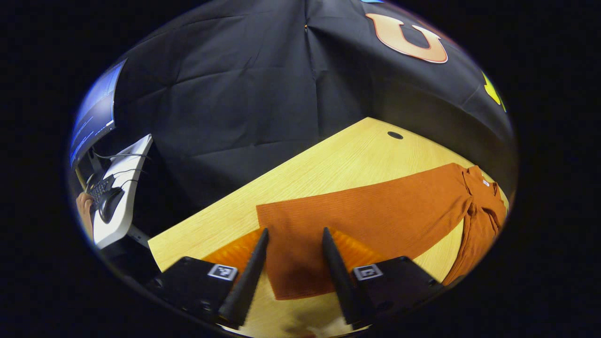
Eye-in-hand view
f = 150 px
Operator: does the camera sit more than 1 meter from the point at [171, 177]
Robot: no
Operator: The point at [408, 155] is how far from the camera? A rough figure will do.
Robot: Along the camera's viewing axis, the point at [408, 155] is 0.30 meters out.
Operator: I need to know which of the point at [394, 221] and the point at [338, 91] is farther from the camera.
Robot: Of the two, the point at [394, 221] and the point at [338, 91], the farther is the point at [338, 91].
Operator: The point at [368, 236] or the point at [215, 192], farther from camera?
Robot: Between the point at [368, 236] and the point at [215, 192], the one lying at greater depth is the point at [215, 192].
